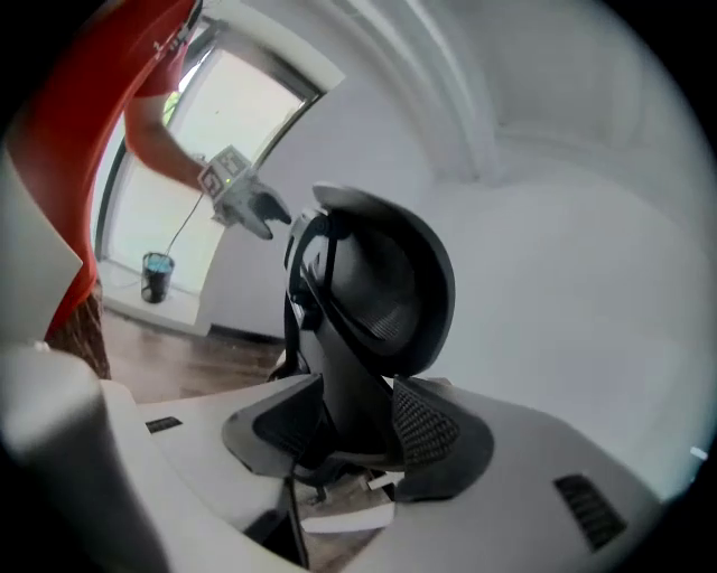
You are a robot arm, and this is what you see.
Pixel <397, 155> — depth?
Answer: I'd say 102.6 cm.
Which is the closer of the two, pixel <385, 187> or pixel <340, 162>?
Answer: Pixel <340, 162>, I think.
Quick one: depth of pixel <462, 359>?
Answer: Looks like 81.0 cm.
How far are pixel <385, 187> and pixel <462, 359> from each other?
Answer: Close to 123.4 cm.
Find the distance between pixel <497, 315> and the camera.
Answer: Roughly 77.5 cm.
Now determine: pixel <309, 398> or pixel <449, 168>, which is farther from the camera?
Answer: It would be pixel <449, 168>.
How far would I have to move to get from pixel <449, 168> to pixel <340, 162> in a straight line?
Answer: Best guess: 94.2 cm.
